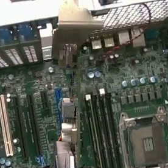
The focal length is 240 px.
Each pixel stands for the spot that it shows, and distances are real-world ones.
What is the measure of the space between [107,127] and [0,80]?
0.554 ft

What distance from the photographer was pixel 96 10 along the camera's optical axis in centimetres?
21.5

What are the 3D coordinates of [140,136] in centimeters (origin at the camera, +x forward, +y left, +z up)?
(35.4, -8.2, -7.6)

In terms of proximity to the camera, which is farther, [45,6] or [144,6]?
[144,6]

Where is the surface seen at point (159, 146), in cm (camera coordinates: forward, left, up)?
(35.6, -10.9, -9.1)

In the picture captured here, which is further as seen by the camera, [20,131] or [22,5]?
[20,131]

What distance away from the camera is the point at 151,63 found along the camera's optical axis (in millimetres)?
371

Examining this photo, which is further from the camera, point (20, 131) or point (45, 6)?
point (20, 131)

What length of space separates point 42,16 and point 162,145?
25.8 centimetres

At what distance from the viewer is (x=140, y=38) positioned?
1.119 feet

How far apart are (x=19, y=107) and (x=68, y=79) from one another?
0.082 m

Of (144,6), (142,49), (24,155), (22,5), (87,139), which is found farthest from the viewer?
(142,49)

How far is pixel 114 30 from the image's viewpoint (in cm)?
33.4

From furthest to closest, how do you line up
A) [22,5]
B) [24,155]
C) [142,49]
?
[142,49] > [24,155] > [22,5]

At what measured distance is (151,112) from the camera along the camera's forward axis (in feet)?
1.188

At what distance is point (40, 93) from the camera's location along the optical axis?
0.339 m

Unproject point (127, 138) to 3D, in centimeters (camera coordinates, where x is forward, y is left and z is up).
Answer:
(35.2, -6.2, -7.9)

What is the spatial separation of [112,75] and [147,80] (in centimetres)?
5.2

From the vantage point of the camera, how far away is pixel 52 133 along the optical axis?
33.9cm

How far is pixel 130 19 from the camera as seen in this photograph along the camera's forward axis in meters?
0.302

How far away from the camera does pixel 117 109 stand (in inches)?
14.00

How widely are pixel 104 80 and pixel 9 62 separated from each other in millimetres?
137

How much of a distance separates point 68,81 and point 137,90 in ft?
0.335
